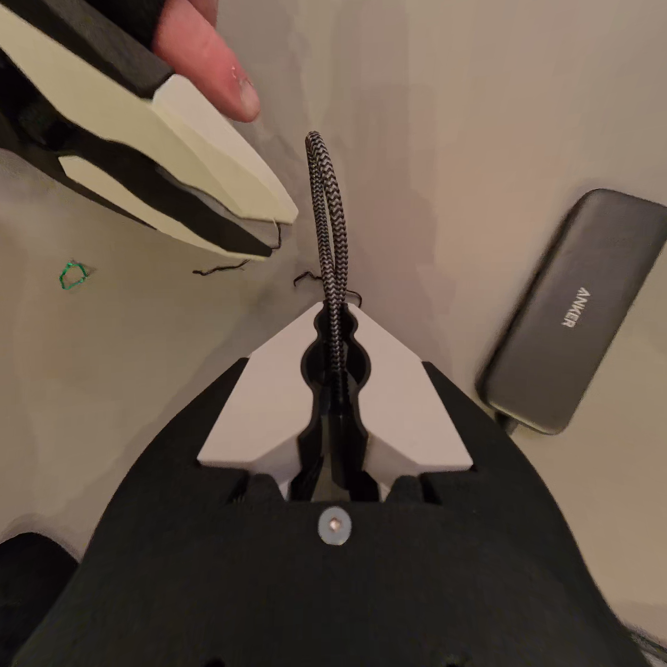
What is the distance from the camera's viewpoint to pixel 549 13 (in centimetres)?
16.1

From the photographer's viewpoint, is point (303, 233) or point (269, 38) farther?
point (269, 38)

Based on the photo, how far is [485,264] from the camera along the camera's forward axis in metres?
0.155

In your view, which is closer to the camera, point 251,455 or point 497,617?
point 497,617

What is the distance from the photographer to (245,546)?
4.7 cm

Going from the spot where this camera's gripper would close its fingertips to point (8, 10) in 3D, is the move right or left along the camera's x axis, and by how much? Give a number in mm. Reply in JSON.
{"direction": "left", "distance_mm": 79}

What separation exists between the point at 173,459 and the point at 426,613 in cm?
5.7

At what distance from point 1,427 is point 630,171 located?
44.6 centimetres

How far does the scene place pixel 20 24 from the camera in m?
0.069

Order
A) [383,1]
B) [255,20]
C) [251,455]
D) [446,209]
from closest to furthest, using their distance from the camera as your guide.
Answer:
[251,455]
[446,209]
[383,1]
[255,20]

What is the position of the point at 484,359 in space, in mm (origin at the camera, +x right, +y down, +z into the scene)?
(80, 14, 149)

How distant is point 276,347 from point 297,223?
113mm

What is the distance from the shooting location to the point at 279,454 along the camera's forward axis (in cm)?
6.6

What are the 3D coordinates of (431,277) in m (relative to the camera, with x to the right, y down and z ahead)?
(0.056, -0.032, 0.160)

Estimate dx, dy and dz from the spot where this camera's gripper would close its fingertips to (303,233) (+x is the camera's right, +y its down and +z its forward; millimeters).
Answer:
(-20, -50, 29)

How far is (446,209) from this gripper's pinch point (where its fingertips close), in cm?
8.8

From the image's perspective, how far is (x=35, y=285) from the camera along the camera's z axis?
0.749 ft

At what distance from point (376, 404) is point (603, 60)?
227 millimetres

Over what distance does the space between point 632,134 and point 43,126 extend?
0.884 ft

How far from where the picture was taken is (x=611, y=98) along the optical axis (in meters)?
0.149

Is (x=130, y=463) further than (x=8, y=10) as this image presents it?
Yes

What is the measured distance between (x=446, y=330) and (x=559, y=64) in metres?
0.162

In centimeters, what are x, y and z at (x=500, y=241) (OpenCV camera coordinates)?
(9.2, -5.1, 15.4)

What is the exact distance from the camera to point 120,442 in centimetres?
19.4

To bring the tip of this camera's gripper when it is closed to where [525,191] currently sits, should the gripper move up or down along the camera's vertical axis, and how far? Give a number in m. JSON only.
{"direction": "up", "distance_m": 0.063}

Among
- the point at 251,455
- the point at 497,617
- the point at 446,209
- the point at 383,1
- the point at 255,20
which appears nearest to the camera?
the point at 497,617

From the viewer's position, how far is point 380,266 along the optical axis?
168mm
